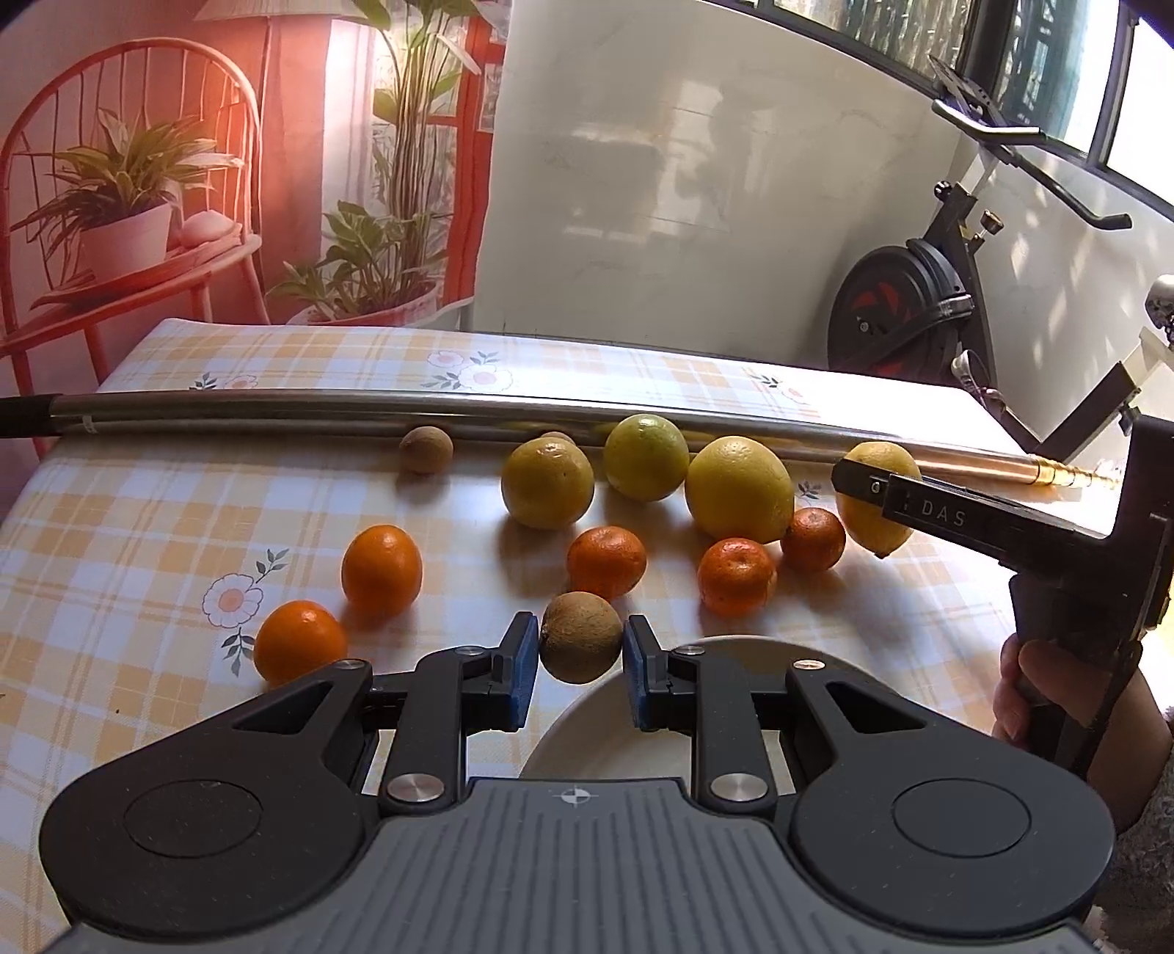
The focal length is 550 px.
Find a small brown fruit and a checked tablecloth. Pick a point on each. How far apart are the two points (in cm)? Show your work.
Small brown fruit: at (580, 634), depth ~ 14.5 cm
Checked tablecloth: at (147, 514), depth ~ 23.5 cm
Offset across the image ~ 23.9 cm
Depth offset = 23.5 - 14.5 = 9.0 cm
Straight-line distance = sqrt(offset across the image**2 + depth offset**2) = sqrt(23.9**2 + 9.0**2) = 25.5 cm
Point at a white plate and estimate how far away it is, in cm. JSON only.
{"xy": [580, 723], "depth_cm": 18.2}
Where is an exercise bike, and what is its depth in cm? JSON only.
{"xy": [924, 307], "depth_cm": 100.6}
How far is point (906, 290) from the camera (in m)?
1.059
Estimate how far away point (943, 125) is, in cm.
102.9
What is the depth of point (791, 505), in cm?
27.3
